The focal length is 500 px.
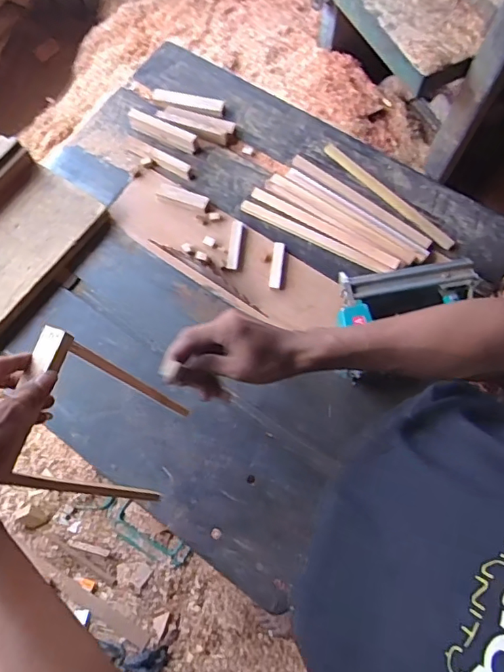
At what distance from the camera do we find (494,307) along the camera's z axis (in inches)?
18.48

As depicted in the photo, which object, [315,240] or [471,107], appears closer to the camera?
[315,240]

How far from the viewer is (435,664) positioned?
277 mm

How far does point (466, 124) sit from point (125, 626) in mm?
1527

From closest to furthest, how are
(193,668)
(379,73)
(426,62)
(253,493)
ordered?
(253,493) → (426,62) → (193,668) → (379,73)

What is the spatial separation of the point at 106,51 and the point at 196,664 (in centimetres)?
209.8

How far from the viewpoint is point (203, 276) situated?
2.720 feet

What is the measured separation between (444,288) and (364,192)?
8.85 inches

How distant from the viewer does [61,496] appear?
1.352m

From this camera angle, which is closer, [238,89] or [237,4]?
[238,89]

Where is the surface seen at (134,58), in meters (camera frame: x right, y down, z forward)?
(-0.452, -1.067, 1.931)

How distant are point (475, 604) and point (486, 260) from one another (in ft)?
2.225

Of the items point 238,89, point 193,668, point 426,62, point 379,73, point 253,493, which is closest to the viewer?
point 253,493

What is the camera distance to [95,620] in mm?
1291

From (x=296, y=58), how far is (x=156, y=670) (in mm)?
1915

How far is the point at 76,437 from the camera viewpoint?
761 mm

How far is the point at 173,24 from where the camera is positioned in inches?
77.33

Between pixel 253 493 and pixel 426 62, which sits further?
pixel 426 62

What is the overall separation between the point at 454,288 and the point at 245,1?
180.5 cm

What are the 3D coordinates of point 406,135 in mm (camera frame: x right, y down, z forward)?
(470, -607, 1522)

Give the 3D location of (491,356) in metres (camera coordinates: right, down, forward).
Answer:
(0.225, 0.019, 0.472)

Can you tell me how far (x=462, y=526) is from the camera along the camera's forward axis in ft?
1.057

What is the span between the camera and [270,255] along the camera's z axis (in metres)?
0.836
